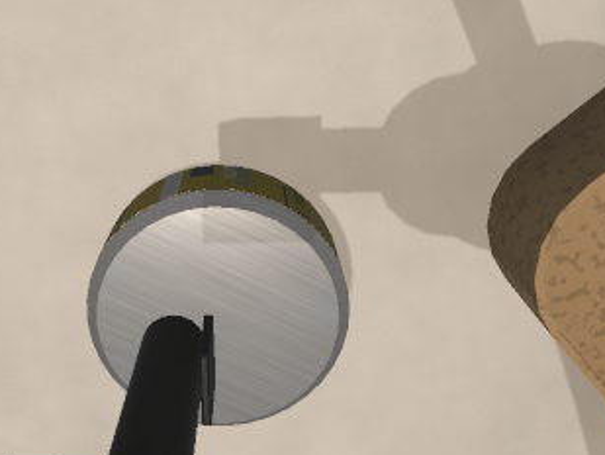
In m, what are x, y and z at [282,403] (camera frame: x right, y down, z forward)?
(-0.007, 0.058, 0.240)

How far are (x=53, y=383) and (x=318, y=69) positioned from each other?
0.508ft

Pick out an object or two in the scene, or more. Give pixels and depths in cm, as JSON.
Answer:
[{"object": "can", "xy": [230, 273], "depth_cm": 22.1}]

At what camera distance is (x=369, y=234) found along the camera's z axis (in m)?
0.26

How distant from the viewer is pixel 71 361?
10.56 inches

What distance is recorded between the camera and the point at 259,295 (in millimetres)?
225

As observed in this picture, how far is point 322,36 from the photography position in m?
0.23

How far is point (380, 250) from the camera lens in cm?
26.1

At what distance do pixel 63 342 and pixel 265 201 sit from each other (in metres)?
0.10

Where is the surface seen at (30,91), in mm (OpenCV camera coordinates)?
(-91, -45, 230)

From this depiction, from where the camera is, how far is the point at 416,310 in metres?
0.27

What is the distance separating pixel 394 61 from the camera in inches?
9.30

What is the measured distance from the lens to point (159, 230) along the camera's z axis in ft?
0.70
